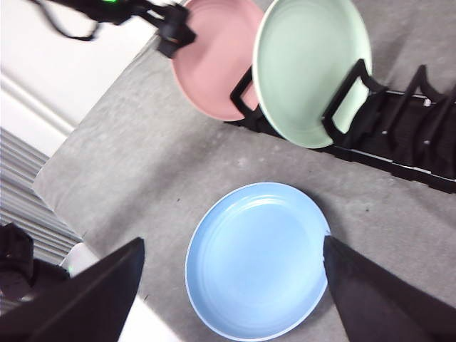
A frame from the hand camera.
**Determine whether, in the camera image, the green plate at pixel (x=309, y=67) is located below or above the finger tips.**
The green plate at pixel (x=309, y=67) appears above the finger tips in the camera image.

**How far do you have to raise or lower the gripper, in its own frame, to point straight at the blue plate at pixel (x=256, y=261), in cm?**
You'd move 18.8 centimetres down.

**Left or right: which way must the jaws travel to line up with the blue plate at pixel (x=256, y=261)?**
Right, no doubt.

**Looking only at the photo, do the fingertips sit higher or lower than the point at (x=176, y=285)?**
The fingertips are higher in the photo.

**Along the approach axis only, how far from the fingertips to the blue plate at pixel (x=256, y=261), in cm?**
Approximately 24.0 centimetres.

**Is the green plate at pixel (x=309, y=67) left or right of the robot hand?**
It's right for the green plate at pixel (x=309, y=67).

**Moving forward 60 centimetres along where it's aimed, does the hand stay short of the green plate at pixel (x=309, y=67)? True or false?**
false

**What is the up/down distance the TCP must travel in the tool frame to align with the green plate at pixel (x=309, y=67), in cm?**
Nudge it 4.5 centimetres up.

